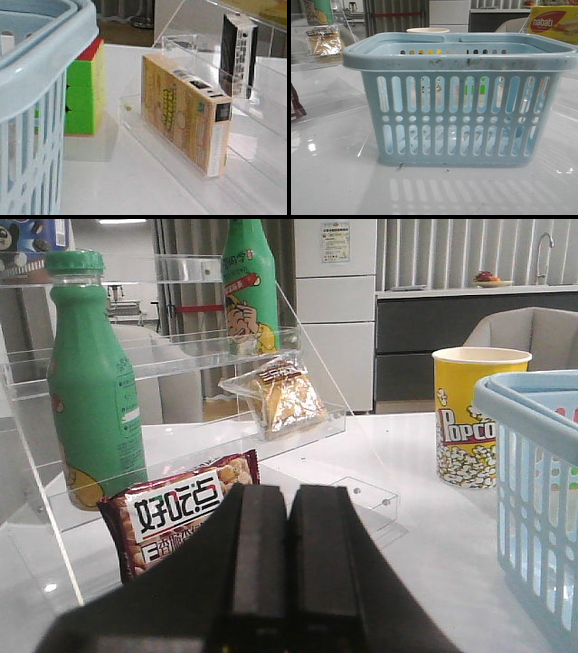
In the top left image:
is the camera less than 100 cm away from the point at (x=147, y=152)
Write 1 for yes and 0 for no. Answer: 1
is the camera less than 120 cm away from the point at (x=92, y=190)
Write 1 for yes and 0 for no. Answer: 1
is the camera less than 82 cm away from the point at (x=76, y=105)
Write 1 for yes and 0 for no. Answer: 1
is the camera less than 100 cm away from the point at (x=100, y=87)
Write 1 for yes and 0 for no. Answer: 1
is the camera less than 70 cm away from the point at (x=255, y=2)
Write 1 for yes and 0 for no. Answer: 1
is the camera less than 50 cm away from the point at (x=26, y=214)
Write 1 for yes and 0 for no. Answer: 1
